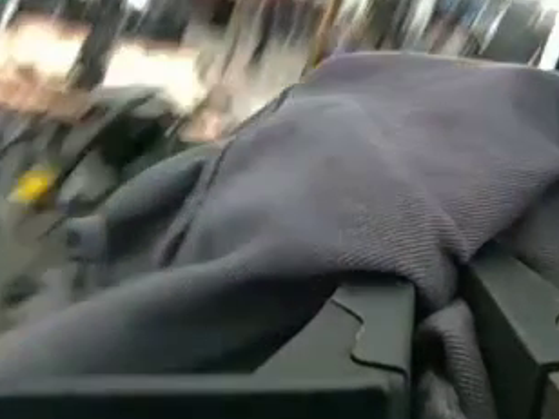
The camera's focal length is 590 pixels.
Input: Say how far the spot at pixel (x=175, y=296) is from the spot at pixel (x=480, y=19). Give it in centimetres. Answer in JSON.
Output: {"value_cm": 379.0}
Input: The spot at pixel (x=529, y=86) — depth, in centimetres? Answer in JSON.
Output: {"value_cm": 10.9}
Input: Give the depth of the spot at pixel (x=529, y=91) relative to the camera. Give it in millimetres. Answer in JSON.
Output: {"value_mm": 109}
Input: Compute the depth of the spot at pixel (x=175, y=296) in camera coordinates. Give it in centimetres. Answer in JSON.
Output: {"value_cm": 10.2}
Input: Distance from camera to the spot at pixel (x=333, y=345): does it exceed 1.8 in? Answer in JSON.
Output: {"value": true}
